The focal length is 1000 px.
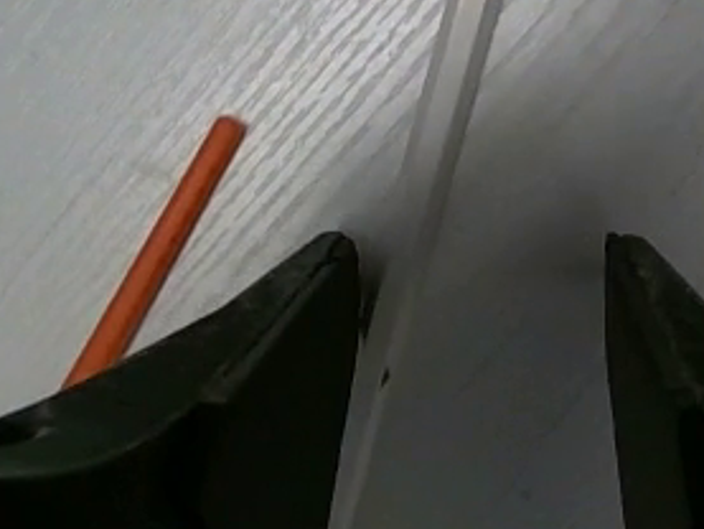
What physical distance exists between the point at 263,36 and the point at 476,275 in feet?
0.157

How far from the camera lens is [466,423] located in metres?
0.156

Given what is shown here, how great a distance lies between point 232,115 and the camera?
153 millimetres

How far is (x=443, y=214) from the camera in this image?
151 mm

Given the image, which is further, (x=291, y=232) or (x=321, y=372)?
(x=291, y=232)

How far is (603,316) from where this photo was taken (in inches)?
5.91

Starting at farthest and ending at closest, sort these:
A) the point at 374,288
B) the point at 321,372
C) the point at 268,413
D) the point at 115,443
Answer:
1. the point at 374,288
2. the point at 321,372
3. the point at 268,413
4. the point at 115,443

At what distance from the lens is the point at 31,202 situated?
0.159 m

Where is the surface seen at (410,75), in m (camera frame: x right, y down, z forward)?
(0.009, -0.028, 0.148)

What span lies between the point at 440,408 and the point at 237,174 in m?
0.047

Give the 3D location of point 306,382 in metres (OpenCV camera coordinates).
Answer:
(-0.005, 0.014, 0.123)

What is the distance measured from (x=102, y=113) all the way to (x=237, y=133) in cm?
2.1

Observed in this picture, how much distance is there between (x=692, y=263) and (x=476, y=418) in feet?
0.133

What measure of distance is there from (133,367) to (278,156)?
0.196ft

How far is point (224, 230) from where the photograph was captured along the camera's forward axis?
156 mm

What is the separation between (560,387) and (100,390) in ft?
0.264

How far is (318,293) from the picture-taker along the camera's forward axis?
0.416 feet

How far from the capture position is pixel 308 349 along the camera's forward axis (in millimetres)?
124

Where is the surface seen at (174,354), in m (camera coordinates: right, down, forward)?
(-0.017, 0.008, 0.101)

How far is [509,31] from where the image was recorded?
0.474 feet

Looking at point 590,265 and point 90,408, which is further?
point 590,265

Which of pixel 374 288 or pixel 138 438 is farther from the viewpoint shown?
pixel 374 288

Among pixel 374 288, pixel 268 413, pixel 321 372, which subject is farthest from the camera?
pixel 374 288
